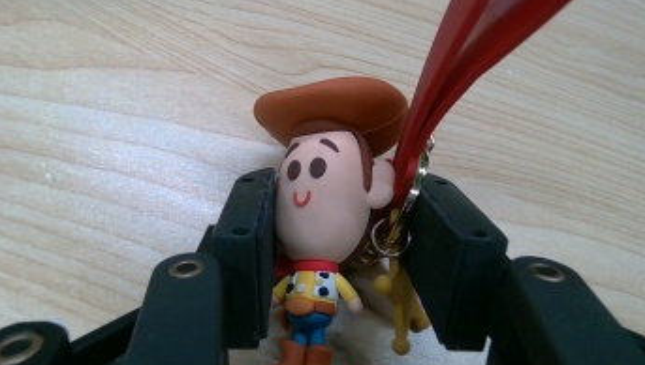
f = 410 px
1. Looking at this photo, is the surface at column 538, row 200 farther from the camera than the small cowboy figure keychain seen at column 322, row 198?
yes
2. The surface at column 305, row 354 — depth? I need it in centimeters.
7.9 cm
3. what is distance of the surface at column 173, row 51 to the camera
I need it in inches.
5.7 in
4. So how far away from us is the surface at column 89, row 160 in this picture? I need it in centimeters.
11.7 cm
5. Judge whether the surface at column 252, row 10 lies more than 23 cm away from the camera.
no
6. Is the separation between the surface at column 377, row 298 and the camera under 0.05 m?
no
